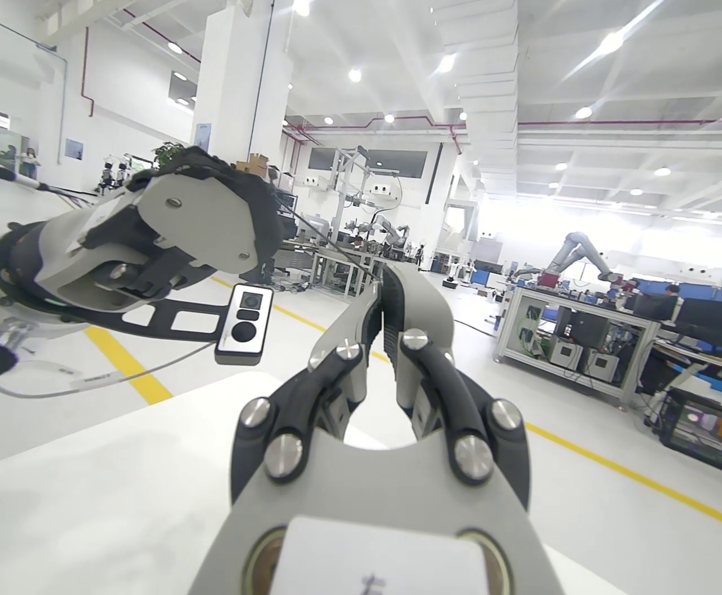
Q: Compute the depth of the surface at (86, 364) in camera coordinates. Round it.
A: The camera is 1.4 metres from the surface at (86, 364).
Q: Next: the surface at (91, 137) or the surface at (209, 416), which is closer to the camera?
A: That would be the surface at (209, 416).
Q: Is the surface at (135, 287) more remote from the camera than the surface at (413, 343)? Yes or no?
A: yes
Q: distance camera the surface at (615, 174)
Round it.
A: About 5.4 metres.
